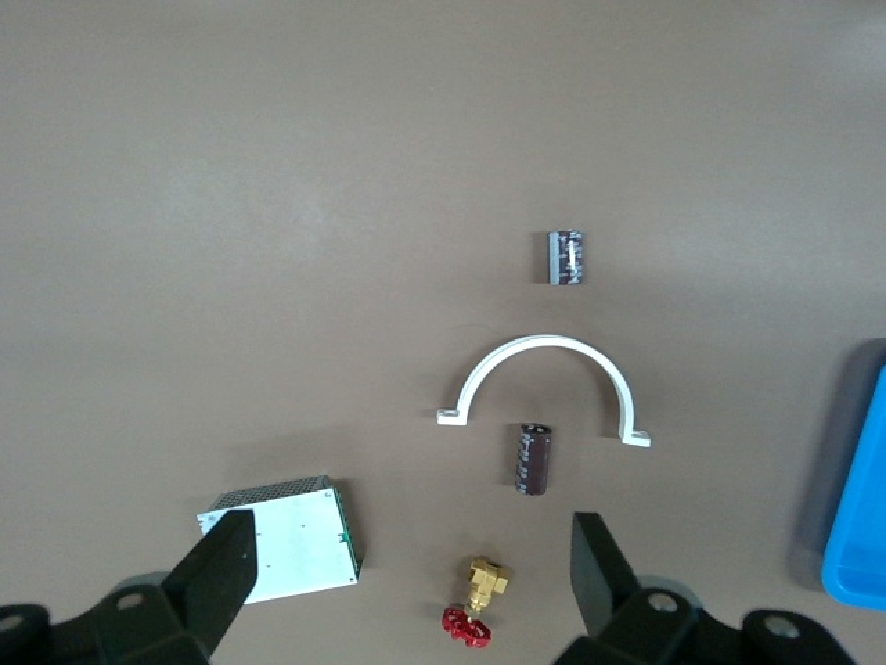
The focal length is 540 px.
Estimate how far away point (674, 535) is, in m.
0.538
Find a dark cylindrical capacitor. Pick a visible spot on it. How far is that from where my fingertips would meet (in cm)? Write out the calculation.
Where the fingertips would meet: at (413, 541), depth ≈ 16.4 cm
Dark cylindrical capacitor: at (533, 453), depth ≈ 49.7 cm
Ahead = object depth - fingertip depth = 49.7 - 16.4 = 33.3 cm
Right of the fingertips ≈ 9.0 cm
Down from the fingertips ≈ 4.4 cm
Total distance = √(ahead² + right² + down²) = √(33.3² + 9.0² + 4.4²) = 34.8 cm
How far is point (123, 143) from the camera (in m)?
0.474
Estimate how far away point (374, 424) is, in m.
0.517
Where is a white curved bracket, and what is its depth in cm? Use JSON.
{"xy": [447, 416], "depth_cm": 49.2}
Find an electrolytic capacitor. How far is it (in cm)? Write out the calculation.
Location: (564, 243)
Edges: (565, 230), (565, 284)
Apparent span = 284 - 230 = 54 px
True span ≈ 4.7 cm
Distance = focal length × true span / apparent span = 540 × 4.7 / 54 = 47.0 cm
